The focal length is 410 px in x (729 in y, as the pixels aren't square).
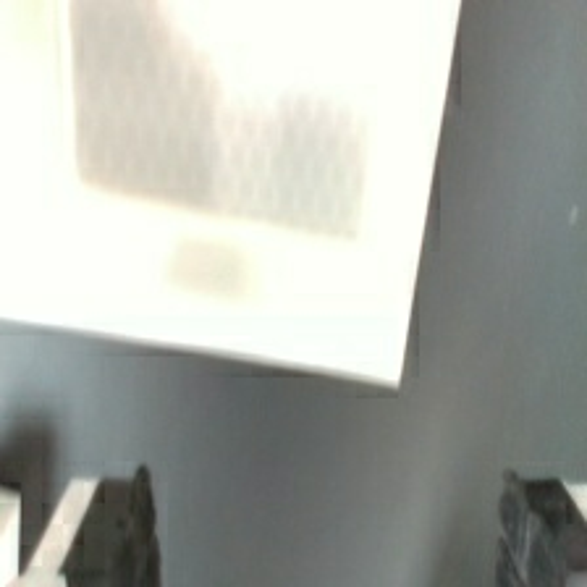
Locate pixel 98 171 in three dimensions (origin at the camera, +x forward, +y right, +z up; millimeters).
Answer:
(138, -66, 22)

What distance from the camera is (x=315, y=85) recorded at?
13.5cm

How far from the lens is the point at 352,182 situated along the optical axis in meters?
0.14

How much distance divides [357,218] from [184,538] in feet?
0.34

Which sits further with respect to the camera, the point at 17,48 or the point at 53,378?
the point at 53,378

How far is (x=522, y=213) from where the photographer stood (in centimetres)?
14.8

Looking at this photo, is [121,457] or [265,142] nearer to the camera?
[265,142]

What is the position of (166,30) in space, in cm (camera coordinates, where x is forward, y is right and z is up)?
(12.9, -4.1, 4.5)

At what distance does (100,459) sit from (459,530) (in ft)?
0.49

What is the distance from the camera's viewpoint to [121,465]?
165mm

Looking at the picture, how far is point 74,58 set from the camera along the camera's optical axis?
13.0 centimetres

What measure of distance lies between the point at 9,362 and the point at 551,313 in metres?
0.20

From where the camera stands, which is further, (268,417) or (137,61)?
(268,417)

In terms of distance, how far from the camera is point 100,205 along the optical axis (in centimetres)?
14.0

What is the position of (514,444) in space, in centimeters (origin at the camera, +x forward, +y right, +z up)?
(17.1, 8.9, -3.6)

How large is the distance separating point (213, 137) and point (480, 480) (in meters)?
0.13

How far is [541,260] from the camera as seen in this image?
0.499 feet

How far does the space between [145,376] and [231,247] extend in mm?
45

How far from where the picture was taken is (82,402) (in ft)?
0.52

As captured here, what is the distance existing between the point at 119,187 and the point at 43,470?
0.08m

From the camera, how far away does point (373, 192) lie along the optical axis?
0.14 m
